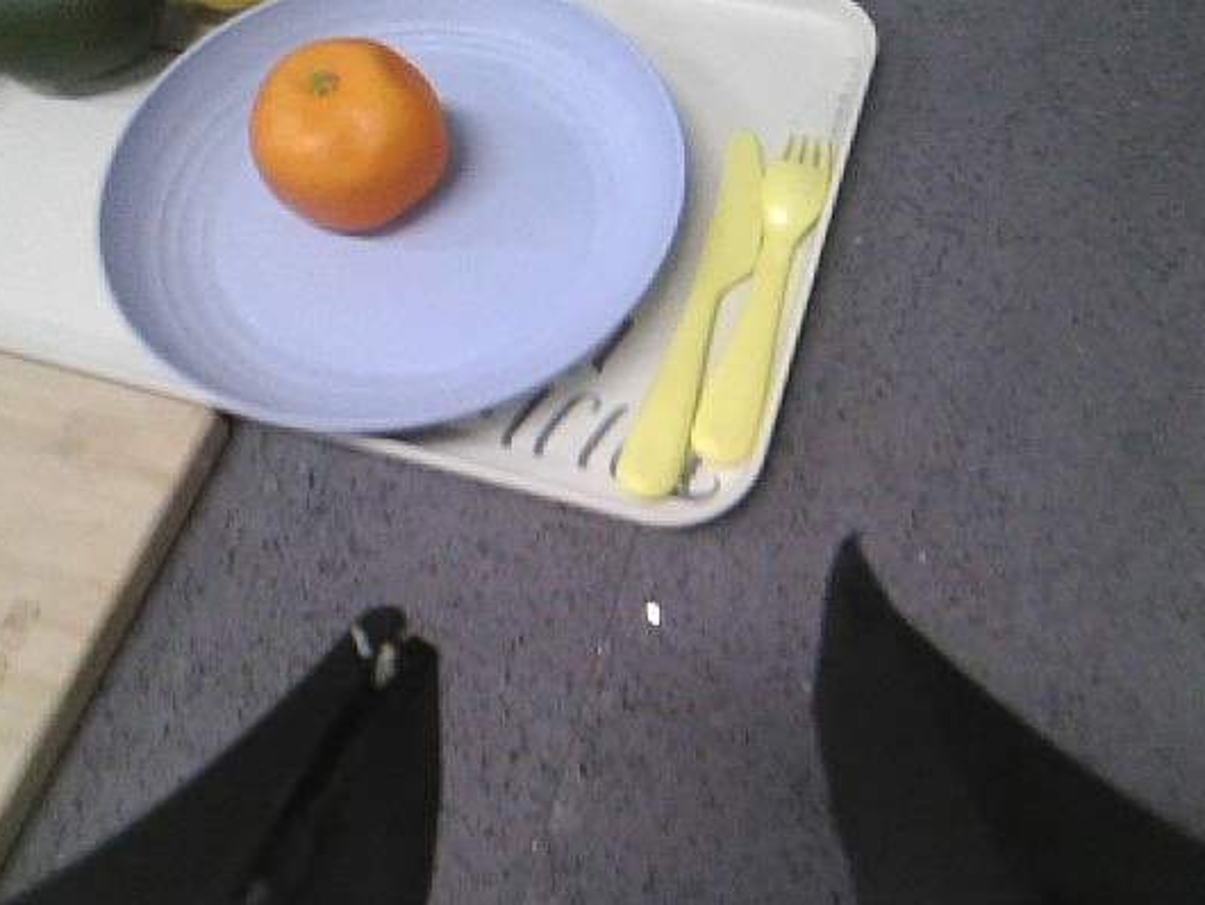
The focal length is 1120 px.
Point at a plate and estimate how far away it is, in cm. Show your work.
Pixel: (419, 321)
Opposite edges: (101, 200), (683, 200)
Span in the image = 683 − 101 = 582 px
Physical span ≈ 21.9 cm
Depth = focal length × physical span ÷ span in the image = 1120 × 21.9 ÷ 582 = 42.1 cm
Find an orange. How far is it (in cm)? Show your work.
Pixel: (348, 128)
Opposite edges: (277, 63), (417, 202)
Span in the image = √((417 − 277)² + (202 − 63)²) = 197 px
Physical span ≈ 7.0 cm
Depth = focal length × physical span ÷ span in the image = 1120 × 7.0 ÷ 197 = 39.8 cm
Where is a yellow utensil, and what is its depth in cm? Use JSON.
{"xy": [653, 458], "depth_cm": 38.8}
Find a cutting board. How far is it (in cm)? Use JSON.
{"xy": [37, 485], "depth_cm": 38.8}
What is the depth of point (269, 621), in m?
0.37
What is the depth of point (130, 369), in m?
0.42
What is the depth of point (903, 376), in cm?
40.9
